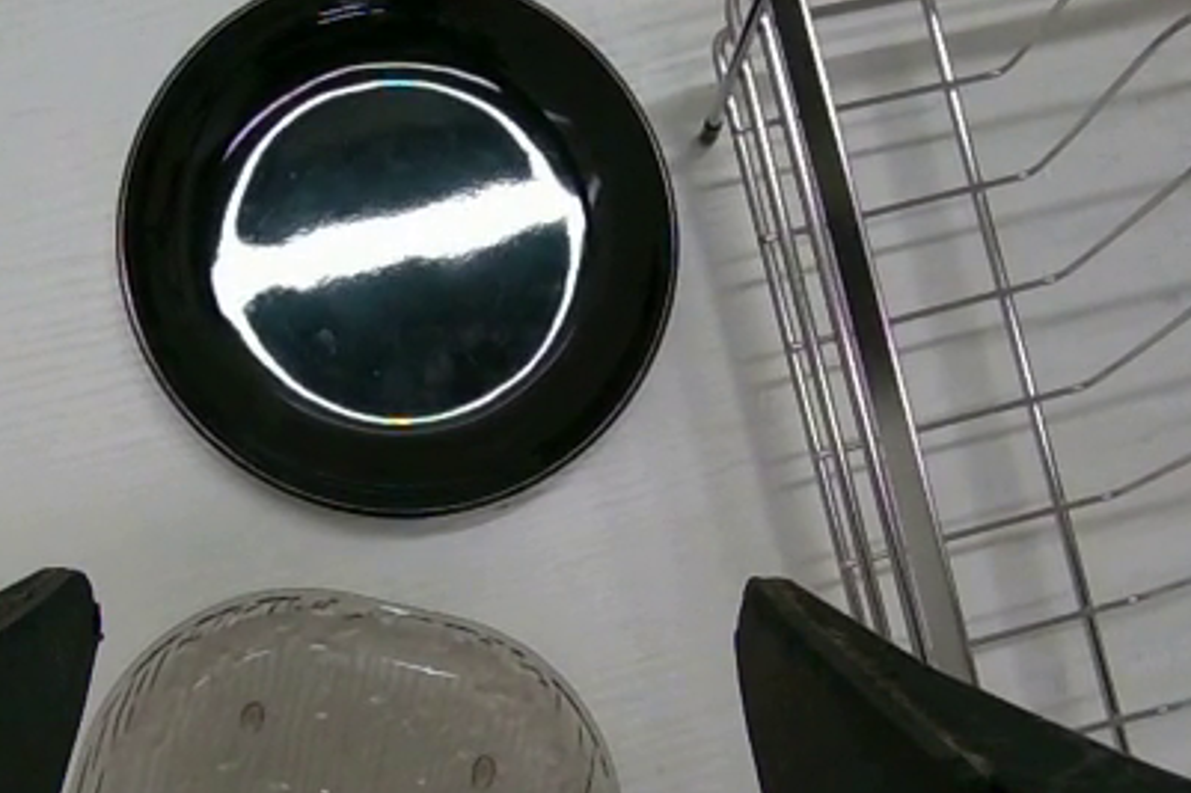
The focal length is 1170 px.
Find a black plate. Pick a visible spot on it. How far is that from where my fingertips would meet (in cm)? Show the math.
Where the fingertips would meet: pixel (407, 603), depth: about 14.9 cm
Black plate: pixel (402, 221), depth: about 32.2 cm
Forward = object depth - fingertip depth = 32.2 - 14.9 = 17.3 cm
Right of the fingertips: about -0.8 cm
Down from the fingertips: about -8.6 cm
Distance = sqrt(forward^2 + right^2 + down^2) = sqrt(17.3^2 + (-0.8)^2 + (-8.6)^2) = 19.3 cm
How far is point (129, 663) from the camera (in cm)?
31.9
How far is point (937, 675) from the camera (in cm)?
10.5
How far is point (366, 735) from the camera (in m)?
0.32
